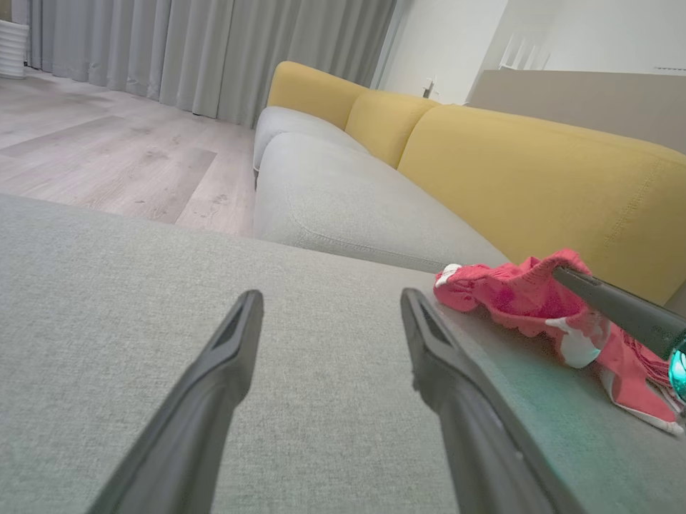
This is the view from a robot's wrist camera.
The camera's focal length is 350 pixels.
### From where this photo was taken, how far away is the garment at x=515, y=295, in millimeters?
Approximately 356 millimeters.

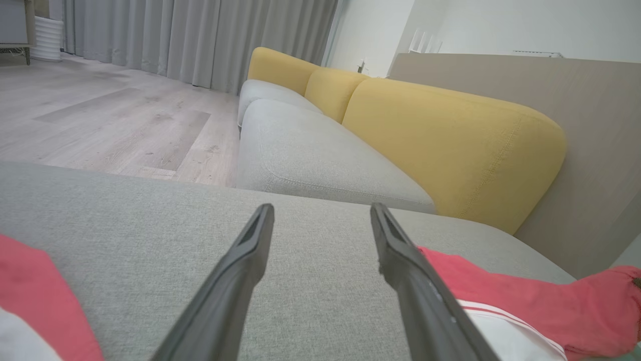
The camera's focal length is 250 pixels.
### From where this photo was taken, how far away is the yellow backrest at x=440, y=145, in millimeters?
Approximately 823 millimeters.

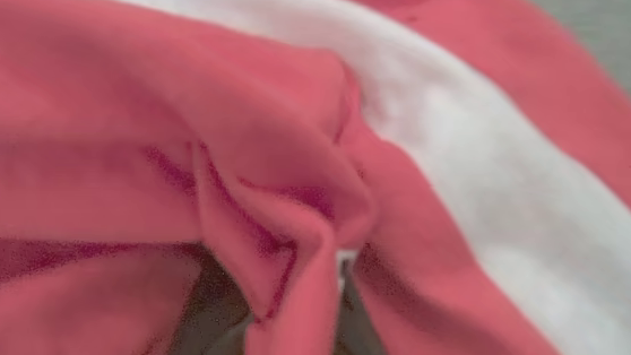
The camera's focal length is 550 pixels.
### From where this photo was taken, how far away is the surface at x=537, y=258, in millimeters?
Approximately 95 millimeters.

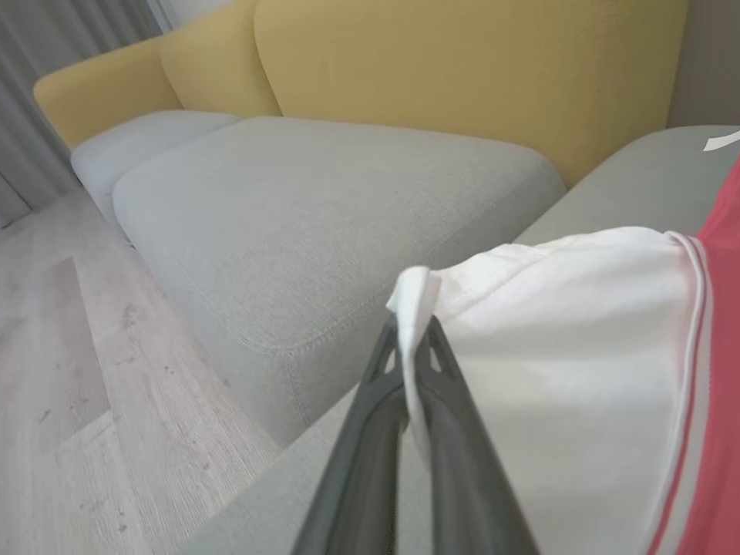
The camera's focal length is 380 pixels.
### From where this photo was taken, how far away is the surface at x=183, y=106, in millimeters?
Approximately 2188 millimeters.

